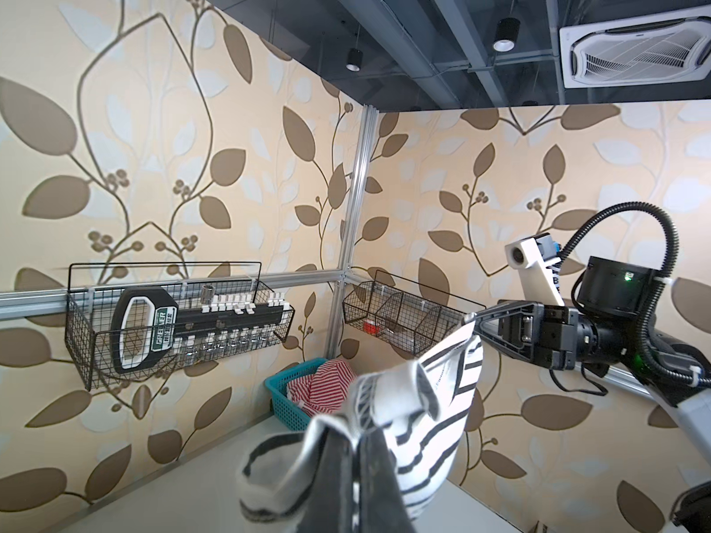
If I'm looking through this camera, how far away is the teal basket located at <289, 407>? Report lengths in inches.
32.6 in
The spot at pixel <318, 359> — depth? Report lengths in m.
1.079 m
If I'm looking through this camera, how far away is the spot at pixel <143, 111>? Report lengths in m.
0.527 m
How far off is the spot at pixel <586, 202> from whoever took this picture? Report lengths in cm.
66.2 cm
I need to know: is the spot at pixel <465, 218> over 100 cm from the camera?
no
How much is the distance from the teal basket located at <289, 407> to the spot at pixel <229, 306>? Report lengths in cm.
39.9 cm
